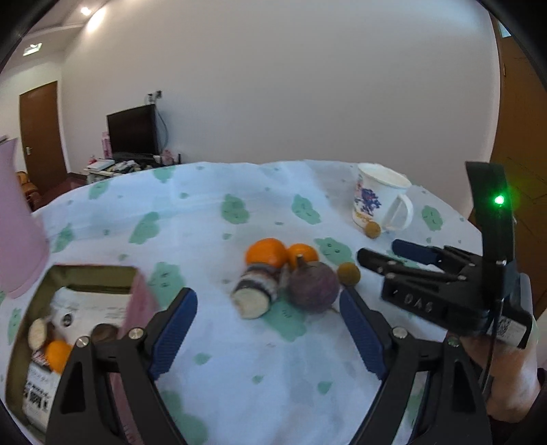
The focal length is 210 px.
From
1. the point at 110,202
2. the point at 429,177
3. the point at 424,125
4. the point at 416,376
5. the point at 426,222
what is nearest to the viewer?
the point at 416,376

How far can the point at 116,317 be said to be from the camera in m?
0.161

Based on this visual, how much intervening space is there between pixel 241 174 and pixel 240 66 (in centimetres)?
117.5

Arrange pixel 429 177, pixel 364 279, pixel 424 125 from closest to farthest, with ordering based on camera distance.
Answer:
pixel 364 279, pixel 424 125, pixel 429 177

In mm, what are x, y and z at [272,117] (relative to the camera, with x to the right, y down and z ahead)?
(32, -721, 1156)

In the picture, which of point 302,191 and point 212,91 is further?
point 212,91

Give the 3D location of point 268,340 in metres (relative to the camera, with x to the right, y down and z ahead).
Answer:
(0.000, 0.095, 0.170)

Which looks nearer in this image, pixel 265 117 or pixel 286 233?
pixel 286 233

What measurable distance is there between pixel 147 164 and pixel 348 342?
1772mm

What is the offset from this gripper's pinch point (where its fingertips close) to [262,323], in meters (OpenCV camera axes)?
(-0.005, 0.049, 0.054)

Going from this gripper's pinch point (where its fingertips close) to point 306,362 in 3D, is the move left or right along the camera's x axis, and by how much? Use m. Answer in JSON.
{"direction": "right", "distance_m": 0.033}

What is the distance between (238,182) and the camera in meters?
0.349

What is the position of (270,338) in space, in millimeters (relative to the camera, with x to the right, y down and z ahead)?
(3, 93, 172)

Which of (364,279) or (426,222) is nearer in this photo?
(364,279)

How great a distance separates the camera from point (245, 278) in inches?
7.30

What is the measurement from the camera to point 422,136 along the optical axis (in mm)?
884

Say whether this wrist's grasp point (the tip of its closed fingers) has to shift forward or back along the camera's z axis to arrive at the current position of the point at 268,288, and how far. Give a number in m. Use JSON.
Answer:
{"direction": "forward", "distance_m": 0.051}

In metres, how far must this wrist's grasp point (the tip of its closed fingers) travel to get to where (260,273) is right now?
0.058

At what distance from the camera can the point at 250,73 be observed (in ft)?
3.371

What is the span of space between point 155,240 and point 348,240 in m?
0.284

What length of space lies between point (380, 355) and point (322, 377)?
0.350 ft

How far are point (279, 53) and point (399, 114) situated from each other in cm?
79.1

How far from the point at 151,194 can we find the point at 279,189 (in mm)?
222

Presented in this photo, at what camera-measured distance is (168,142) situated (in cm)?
148.9

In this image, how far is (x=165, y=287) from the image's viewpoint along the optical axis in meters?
0.206

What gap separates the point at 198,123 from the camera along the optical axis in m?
1.324

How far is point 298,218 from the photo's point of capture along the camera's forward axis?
1.110 feet
